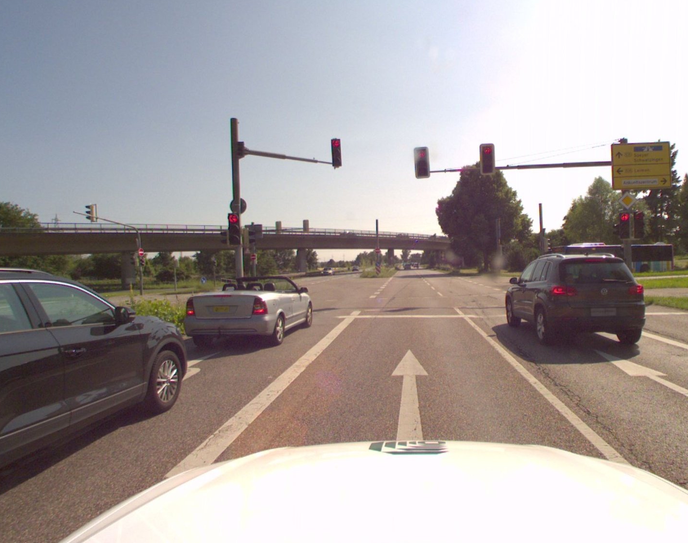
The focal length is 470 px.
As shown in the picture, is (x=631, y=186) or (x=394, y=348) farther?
(x=631, y=186)

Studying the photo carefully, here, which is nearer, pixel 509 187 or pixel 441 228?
pixel 509 187

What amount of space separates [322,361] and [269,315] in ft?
6.31

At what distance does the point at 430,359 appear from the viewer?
7.32 metres

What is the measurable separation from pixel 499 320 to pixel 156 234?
184 feet

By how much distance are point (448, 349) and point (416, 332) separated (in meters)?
2.14

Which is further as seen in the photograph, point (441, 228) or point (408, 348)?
point (441, 228)

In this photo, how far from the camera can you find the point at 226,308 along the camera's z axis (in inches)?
347

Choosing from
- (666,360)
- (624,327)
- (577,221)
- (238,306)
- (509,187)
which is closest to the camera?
(666,360)

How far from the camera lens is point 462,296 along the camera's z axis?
67.1 feet

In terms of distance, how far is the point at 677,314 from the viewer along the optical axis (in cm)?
1187

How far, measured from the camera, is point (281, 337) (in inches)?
374

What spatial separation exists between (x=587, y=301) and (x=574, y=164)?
14.3 meters

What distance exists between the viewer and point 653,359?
668cm

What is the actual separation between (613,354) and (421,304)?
10267 millimetres

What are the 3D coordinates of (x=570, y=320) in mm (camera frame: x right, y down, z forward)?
(3857, 824, 7552)

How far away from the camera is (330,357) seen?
25.4 feet

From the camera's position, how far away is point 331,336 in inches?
396

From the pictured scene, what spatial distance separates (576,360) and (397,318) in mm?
6270

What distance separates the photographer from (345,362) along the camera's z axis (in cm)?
732

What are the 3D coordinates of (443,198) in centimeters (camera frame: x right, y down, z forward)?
(1355, -965, 6132)

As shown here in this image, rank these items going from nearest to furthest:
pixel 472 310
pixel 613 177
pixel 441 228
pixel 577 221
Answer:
1. pixel 472 310
2. pixel 613 177
3. pixel 577 221
4. pixel 441 228

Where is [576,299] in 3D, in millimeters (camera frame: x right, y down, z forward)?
(3982, 481, 7560)
